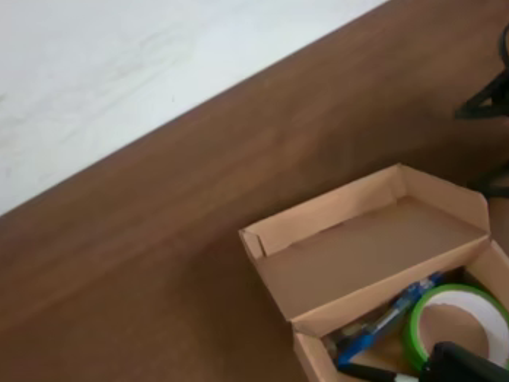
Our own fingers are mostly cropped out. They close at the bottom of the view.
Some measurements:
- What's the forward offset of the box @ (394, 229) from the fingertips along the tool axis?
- 14.1 in
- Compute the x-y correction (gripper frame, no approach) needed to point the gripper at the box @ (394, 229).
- right: 7.9 in and down: 6.7 in
